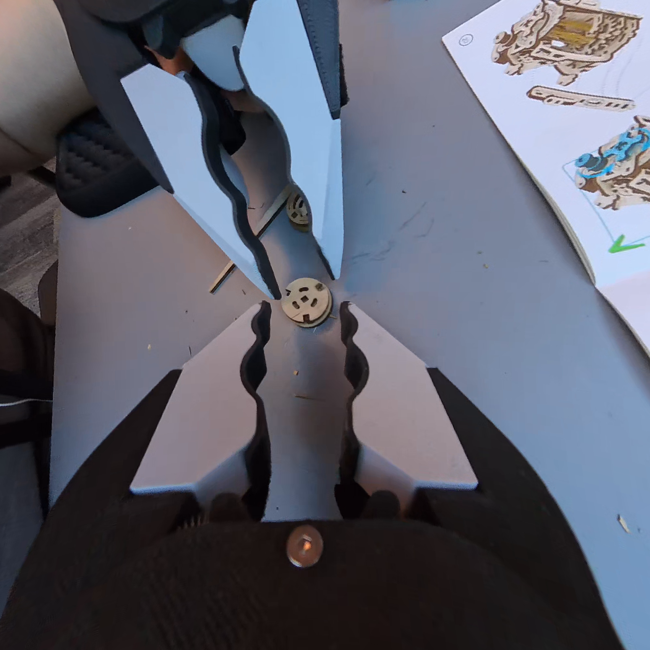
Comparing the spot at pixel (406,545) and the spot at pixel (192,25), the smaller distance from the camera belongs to the spot at pixel (406,545).
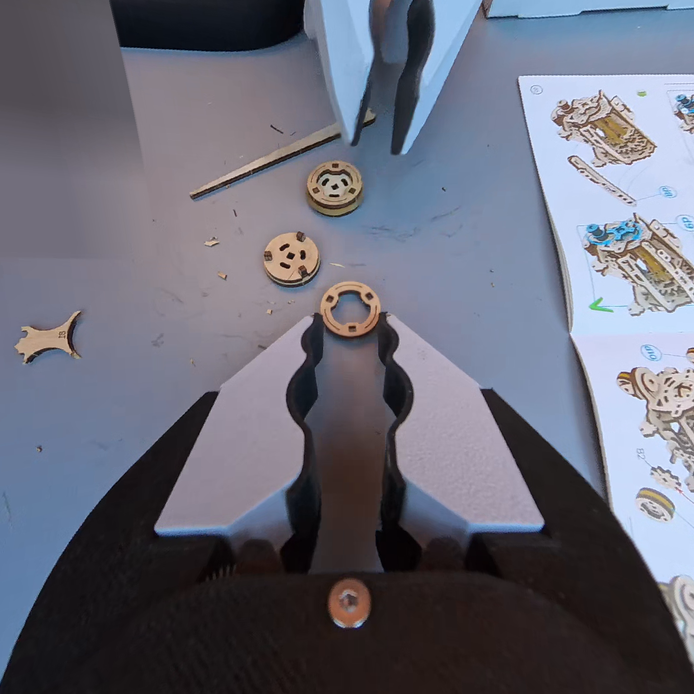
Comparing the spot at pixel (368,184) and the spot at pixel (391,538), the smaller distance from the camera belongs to the spot at pixel (391,538).
